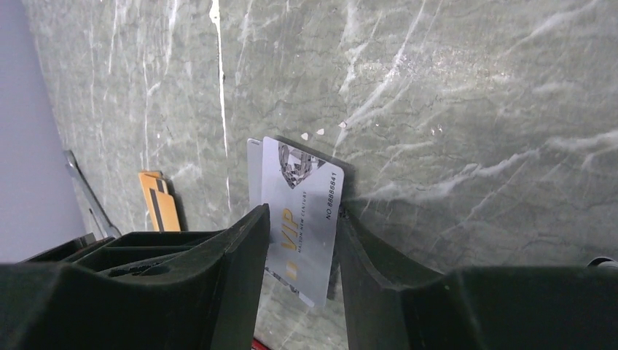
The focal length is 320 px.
For the silver-grey credit card at (302, 208) versus the spot at pixel (290, 312), closer to the camera is the silver-grey credit card at (302, 208).
A straight line from the spot at pixel (361, 97) to the silver-grey credit card at (302, 208) would be 6.6 centimeters long.
From the viewpoint of this photo, the spot at pixel (192, 45) is 20.1 centimeters away.
Of the spot at pixel (513, 141) and the spot at pixel (433, 246), the shallower in depth is the spot at pixel (513, 141).
The depth of the spot at pixel (334, 202) is 14.9 centimeters.
In this photo, of the spot at pixel (183, 277) and the spot at pixel (361, 97), the one closer to the camera is the spot at pixel (183, 277).
